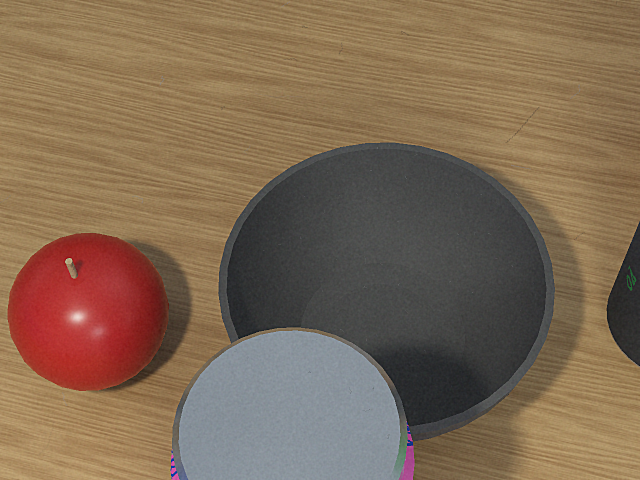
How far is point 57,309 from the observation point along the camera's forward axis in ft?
1.33

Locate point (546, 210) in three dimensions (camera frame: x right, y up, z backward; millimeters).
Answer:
(96, 13, -485)

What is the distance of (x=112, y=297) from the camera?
1.340 feet

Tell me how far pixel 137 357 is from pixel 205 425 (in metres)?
0.13

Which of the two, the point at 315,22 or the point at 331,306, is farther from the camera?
the point at 315,22

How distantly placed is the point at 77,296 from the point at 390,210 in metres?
0.13

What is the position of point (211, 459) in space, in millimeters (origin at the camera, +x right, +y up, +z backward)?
(-28, -56, -293)

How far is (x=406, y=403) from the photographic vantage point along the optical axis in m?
0.43

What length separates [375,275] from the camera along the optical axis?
46.5 cm

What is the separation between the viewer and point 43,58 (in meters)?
0.53

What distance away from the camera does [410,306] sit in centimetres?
45.8

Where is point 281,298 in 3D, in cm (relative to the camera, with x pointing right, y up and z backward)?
(-1.5, -2.3, -45.0)

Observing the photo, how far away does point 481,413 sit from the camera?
1.277 ft

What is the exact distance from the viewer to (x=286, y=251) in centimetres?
45.3

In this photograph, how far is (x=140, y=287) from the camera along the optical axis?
41.6 centimetres

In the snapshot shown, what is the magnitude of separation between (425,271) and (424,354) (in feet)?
0.12

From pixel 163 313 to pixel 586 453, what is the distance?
167mm

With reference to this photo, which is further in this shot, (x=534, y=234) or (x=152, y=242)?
(x=152, y=242)

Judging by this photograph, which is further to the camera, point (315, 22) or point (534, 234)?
point (315, 22)

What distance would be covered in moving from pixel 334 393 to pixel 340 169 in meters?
0.16

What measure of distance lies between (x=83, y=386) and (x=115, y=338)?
0.03 meters

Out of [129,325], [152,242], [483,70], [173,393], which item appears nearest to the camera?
[129,325]

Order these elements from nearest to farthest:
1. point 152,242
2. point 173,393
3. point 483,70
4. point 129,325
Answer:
1. point 129,325
2. point 173,393
3. point 152,242
4. point 483,70
